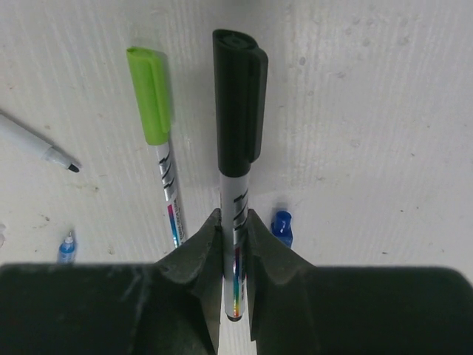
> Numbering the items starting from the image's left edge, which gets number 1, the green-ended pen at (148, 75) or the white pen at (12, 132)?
the white pen
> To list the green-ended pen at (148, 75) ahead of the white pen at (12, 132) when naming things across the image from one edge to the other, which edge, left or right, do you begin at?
right
